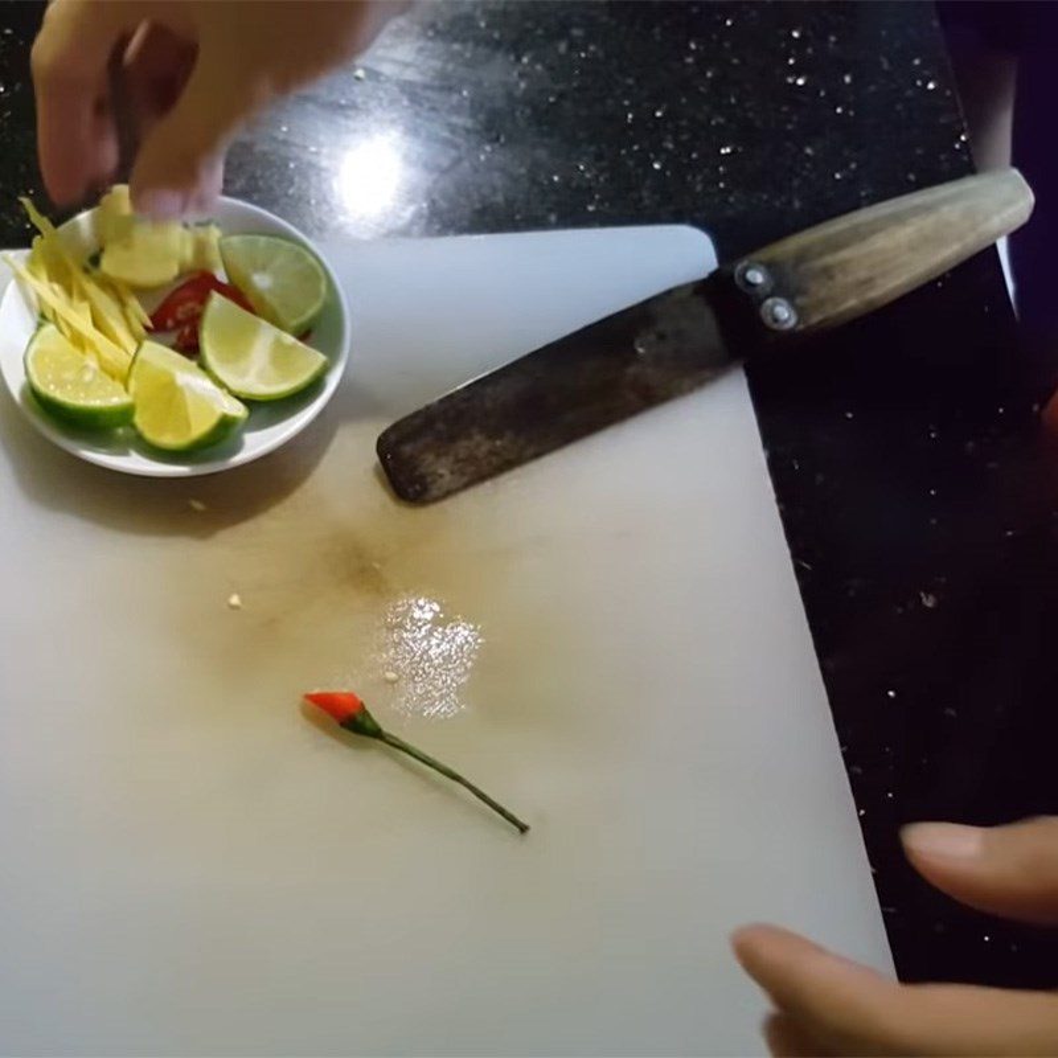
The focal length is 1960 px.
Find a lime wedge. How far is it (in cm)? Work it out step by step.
Position in the image: (254, 353)
Edges: (203, 324), (310, 384)
Apparent size = √((310 − 203)² + (384 − 324)²) = 123 px
Actual size ≈ 4.3 cm
Depth = focal length × actual size ÷ apparent size = 1960 × 4.3 ÷ 123 = 68.5 cm
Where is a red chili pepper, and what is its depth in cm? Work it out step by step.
Position in the image: (370, 728)
Edges: (315, 691), (527, 825)
Apparent size = √((527 − 315)² + (825 − 691)²) = 251 px
Actual size ≈ 8.4 cm
Depth = focal length × actual size ÷ apparent size = 1960 × 8.4 ÷ 251 = 65.6 cm
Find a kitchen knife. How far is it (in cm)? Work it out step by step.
Position in the image: (694, 333)
Edges: (388, 471), (1028, 191)
Apparent size = √((1028 − 388)² + (471 − 191)²) = 699 px
Actual size ≈ 25.9 cm
Depth = focal length × actual size ÷ apparent size = 1960 × 25.9 ÷ 699 = 72.6 cm
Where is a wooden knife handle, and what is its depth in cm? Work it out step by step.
Position in the image: (874, 254)
Edges: (729, 302), (1030, 191)
Apparent size = √((1030 − 729)² + (302 − 191)²) = 321 px
Actual size ≈ 12.2 cm
Depth = focal length × actual size ÷ apparent size = 1960 × 12.2 ÷ 321 = 74.5 cm
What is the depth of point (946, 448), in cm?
73.8
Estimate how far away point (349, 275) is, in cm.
73.5
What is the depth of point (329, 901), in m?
0.64
